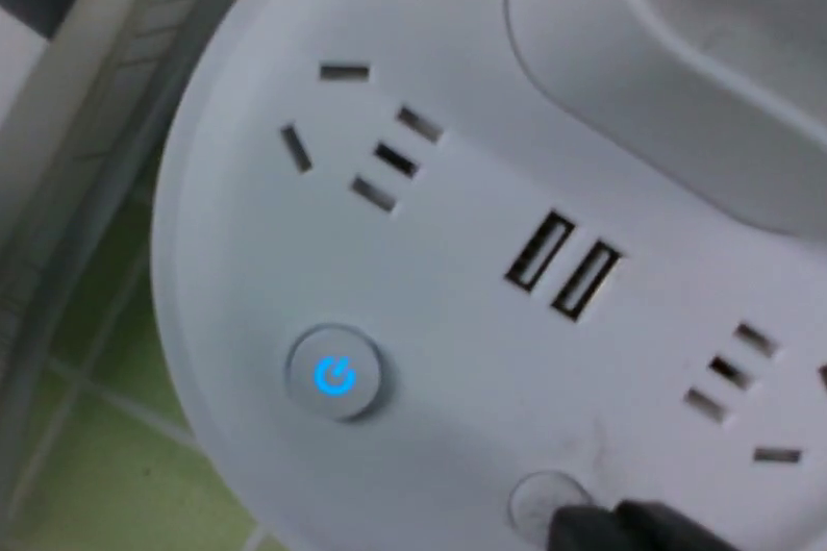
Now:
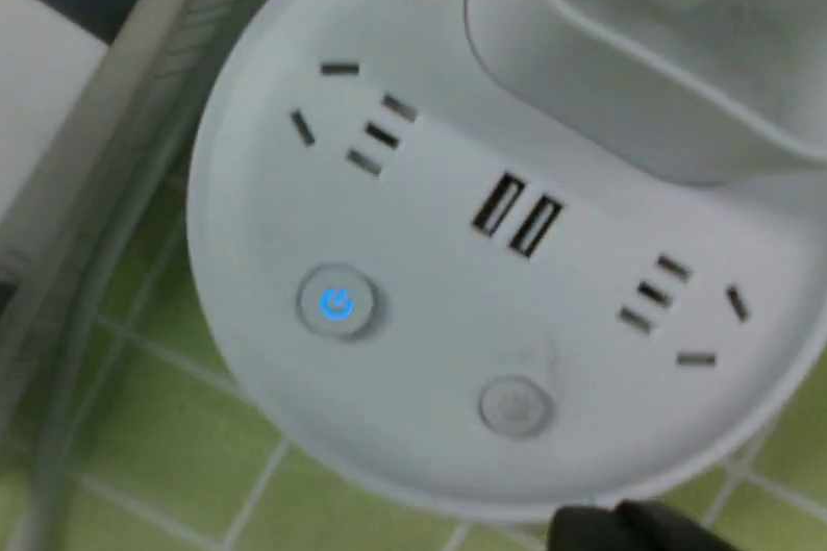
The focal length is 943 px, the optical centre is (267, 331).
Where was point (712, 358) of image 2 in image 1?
[798, 454]
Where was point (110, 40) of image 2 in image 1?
[52, 32]
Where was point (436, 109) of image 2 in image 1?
[467, 127]
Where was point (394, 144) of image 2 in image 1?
[411, 171]
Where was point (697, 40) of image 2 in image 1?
[803, 50]
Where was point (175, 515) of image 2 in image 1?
out of view
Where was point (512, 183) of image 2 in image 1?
[559, 224]
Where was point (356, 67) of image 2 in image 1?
[366, 70]
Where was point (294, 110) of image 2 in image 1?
[286, 125]
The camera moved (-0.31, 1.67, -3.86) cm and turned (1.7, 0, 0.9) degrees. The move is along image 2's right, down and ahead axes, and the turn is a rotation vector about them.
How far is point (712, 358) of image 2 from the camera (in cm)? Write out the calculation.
In image 1: (798, 454)
Lens distortion: small
With the camera's turn undone = (798, 454) rotated by (-1.7, 0, -0.9) degrees = (802, 474)
Disparity in y = 474 - 358 = 116 px
Pixels from centre = 474 - 331 = 143 px
Depth = (focal length · move down - pixels from centre · move ahead) / disparity = (943 · 1.67 - 143 · (-3.86)) / 116 = (1574.81 - (-551.98)) / 116 = 2126.79 / 116 = 18.3 cm
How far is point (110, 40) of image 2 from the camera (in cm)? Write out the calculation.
In image 1: (52, 32)
Lens distortion: small
With the camera's turn undone = (52, 32) rotated by (-1.7, 0, -0.9) degrees = (49, 66)
Disparity in x = 49 - 110 = -61 px
Pixels from centre = 49 - 267 = -218 px
Depth = (focal length · move right - pixels from centre · move ahead) / disparity = (943 · (-0.31) - (-218) · (-3.86)) / (-61) = (-292.33 - 841.48) / (-61) = -1133.81 / (-61) = 18.6 cm
